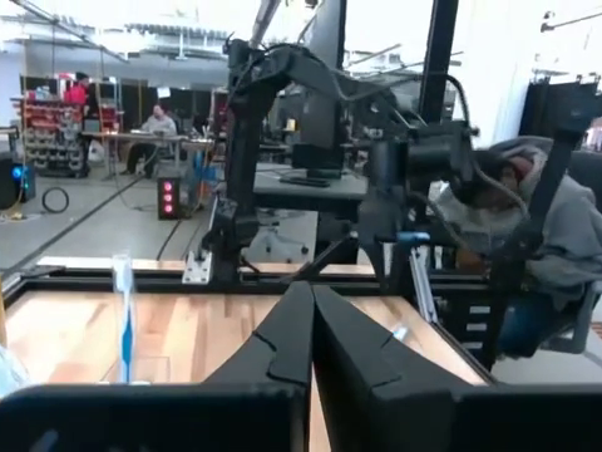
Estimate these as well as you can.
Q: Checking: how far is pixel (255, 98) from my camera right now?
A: 0.63 meters.
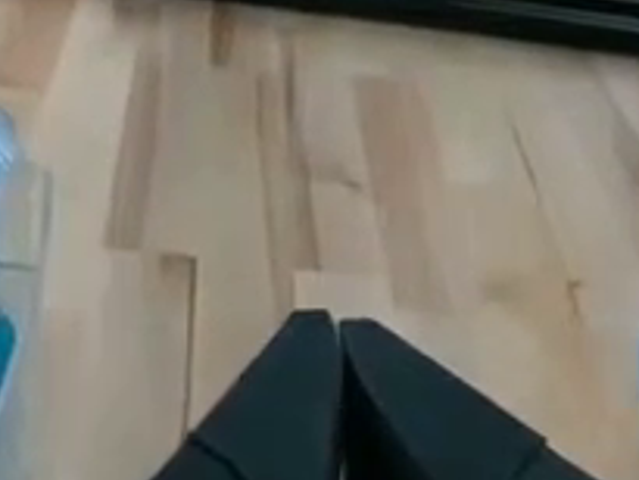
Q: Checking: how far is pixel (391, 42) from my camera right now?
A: 0.67 meters.
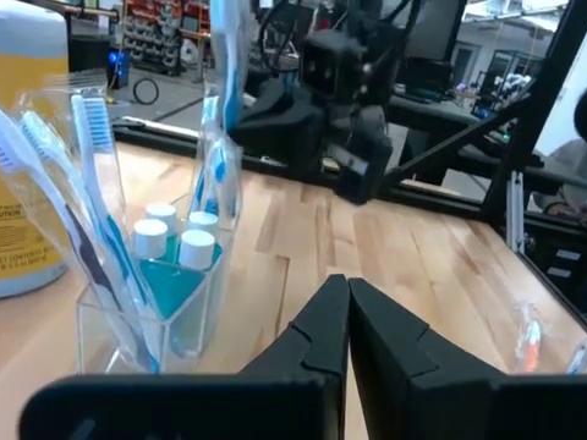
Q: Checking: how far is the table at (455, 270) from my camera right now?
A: 0.52 meters.
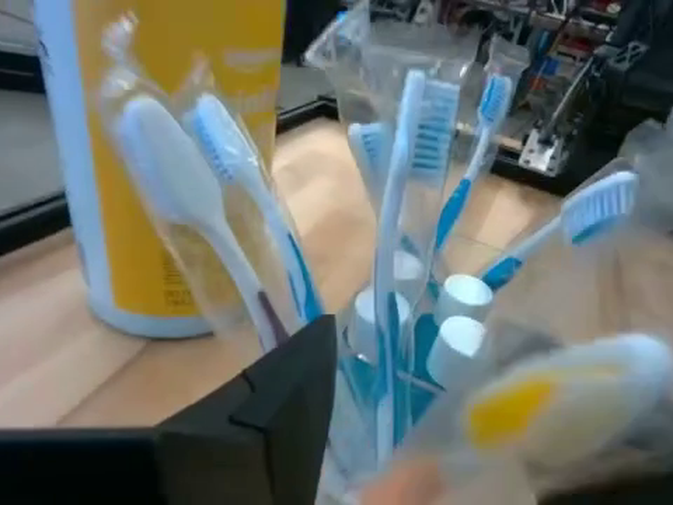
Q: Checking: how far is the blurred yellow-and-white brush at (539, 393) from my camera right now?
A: 0.08 meters.
